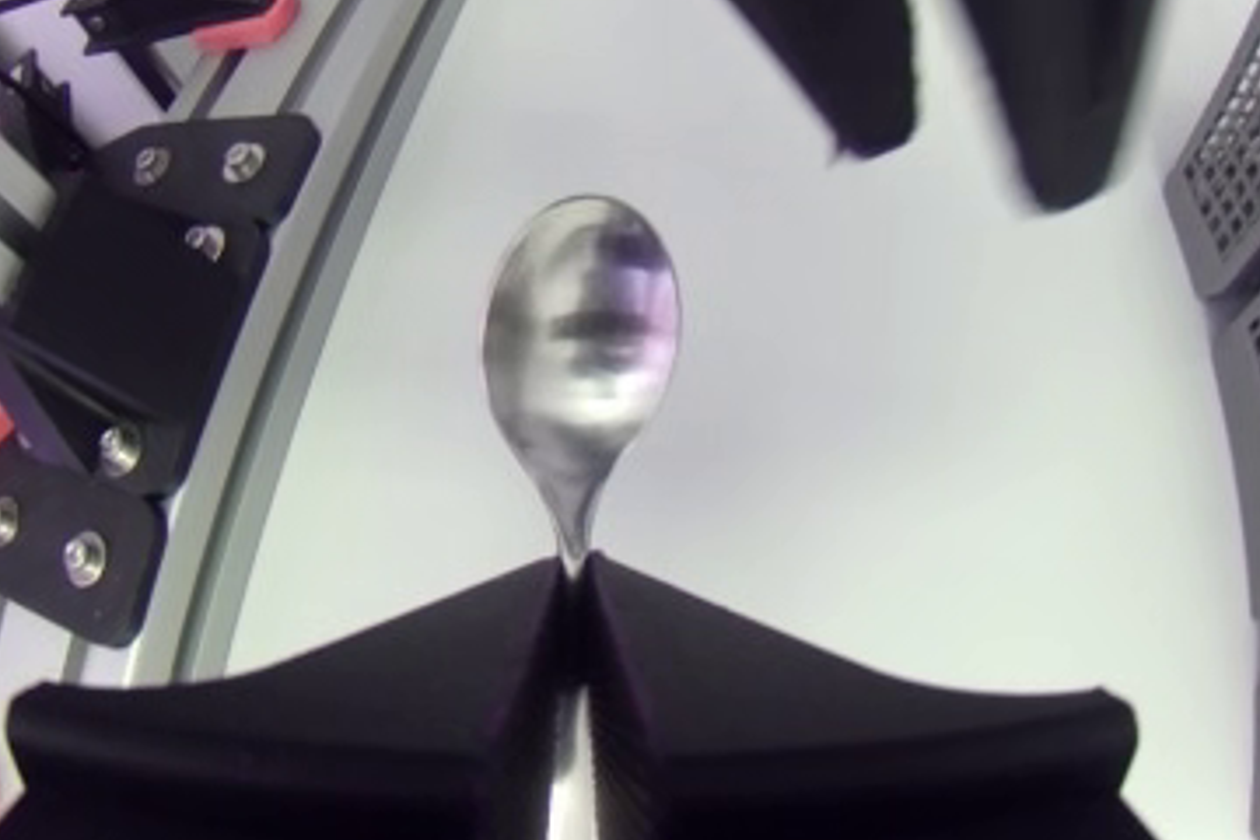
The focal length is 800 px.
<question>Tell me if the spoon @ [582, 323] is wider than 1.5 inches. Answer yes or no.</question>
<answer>no</answer>
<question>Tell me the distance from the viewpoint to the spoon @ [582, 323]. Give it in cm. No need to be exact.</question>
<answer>11 centimetres or so.</answer>
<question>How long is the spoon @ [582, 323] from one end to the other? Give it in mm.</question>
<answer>Best guess, 40 millimetres.</answer>
